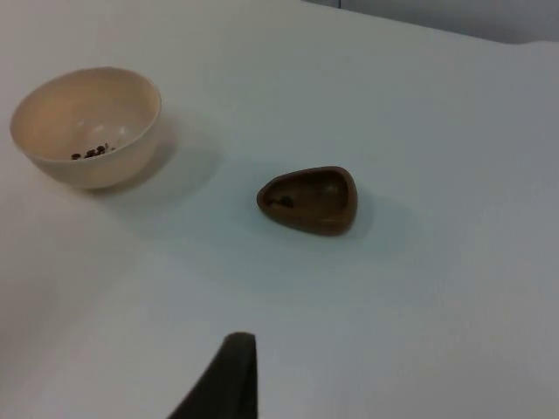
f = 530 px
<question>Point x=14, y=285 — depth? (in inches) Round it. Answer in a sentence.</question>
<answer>Point x=14, y=285 sits about 19 inches away.</answer>
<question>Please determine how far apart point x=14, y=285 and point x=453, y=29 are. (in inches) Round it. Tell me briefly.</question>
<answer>approx 25 inches</answer>
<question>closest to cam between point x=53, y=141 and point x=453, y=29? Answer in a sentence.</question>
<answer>That's point x=53, y=141.</answer>
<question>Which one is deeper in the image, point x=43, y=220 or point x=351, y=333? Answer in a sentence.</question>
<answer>It's point x=43, y=220.</answer>
